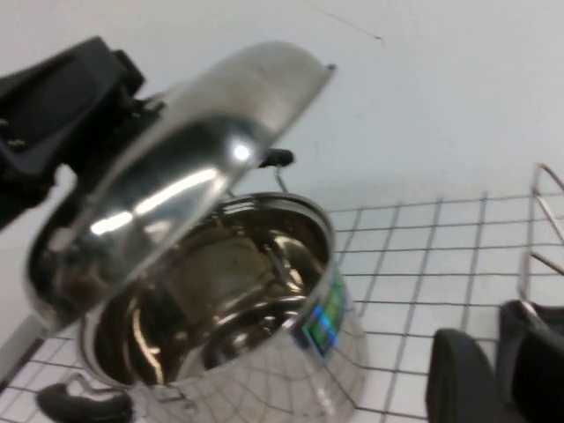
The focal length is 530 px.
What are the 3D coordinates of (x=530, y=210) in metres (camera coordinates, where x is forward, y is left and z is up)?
(0.541, -0.252, 0.013)

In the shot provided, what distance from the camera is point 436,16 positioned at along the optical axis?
48.4cm

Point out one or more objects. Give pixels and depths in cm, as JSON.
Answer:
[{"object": "lid", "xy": [194, 167], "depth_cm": 22.5}, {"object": "pot", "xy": [264, 309], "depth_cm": 53.6}]

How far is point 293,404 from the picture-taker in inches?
15.46

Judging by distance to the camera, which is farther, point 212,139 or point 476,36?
point 476,36

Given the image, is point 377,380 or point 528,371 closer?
point 528,371

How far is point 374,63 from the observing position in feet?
1.729

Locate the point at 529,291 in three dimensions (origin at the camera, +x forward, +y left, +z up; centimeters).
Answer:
(46.3, -21.3, -5.9)

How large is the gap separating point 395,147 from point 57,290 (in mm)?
430

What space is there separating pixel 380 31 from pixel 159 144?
0.344 metres

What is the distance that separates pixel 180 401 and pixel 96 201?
187mm

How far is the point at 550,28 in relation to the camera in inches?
18.19

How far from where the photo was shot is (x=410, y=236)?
57.7 centimetres

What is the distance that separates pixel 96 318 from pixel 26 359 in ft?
0.887

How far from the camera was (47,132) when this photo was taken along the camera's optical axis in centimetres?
24.1

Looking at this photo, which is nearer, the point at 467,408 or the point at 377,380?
the point at 467,408

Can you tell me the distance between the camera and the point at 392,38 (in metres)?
0.507

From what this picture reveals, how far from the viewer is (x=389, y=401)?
0.424 m
